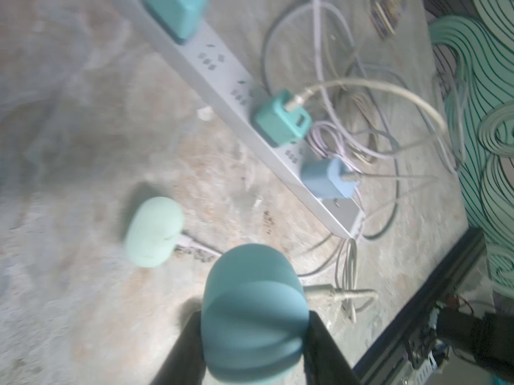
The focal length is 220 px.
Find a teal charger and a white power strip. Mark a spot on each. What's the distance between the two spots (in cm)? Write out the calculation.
Teal charger: at (282, 126), depth ≈ 20.0 cm
White power strip: at (202, 60), depth ≈ 20.8 cm
Offset in the image plane ≈ 9.7 cm
Depth offset = 20.8 − 20.0 = 0.8 cm
Distance = √(offset in the image plane² + depth offset²) = √(9.7² + 0.8²) = 9.7 cm
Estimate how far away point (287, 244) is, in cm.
28.6
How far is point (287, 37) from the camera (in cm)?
29.3
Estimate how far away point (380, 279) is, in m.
0.370
